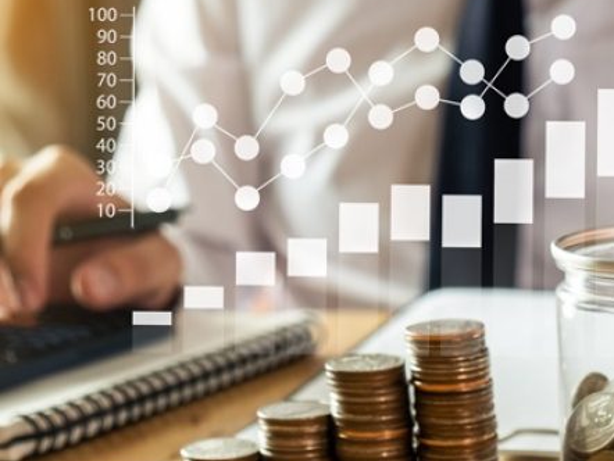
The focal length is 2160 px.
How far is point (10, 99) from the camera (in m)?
1.055
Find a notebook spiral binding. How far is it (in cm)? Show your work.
Location: (160, 390)
Edge pixels: (7, 443), (313, 335)
Size in pixels = sqrt((313 - 7)**2 + (443 - 335)**2) = 324 px
Physical size ~ 12.9 cm
Distance from the camera = focal length * physical size / size in pixels = 2160 * 12.9 / 324 = 86.0 cm
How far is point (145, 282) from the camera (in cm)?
93.9
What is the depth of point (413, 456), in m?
0.742
